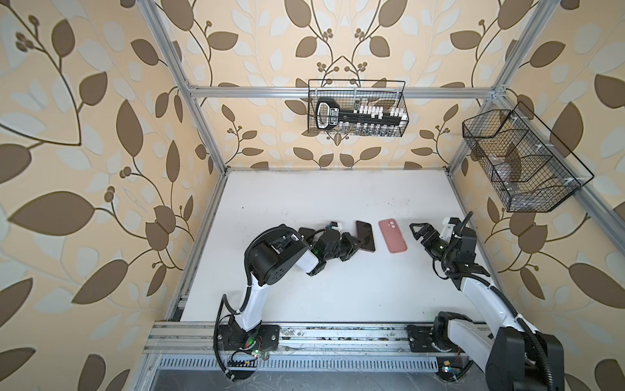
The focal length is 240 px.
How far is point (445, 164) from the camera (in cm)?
124.7
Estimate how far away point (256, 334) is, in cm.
66.2
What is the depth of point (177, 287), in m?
0.909
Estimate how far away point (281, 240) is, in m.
0.607
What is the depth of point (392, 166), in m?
1.249
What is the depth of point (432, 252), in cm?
76.8
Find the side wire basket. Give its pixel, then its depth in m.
(500, 140), 0.878 m
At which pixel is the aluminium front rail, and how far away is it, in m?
(164, 340), 0.760 m
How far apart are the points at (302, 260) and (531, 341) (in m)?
0.491
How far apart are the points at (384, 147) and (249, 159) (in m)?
0.680
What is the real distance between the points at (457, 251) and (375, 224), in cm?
38.8
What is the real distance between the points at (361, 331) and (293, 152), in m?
0.816
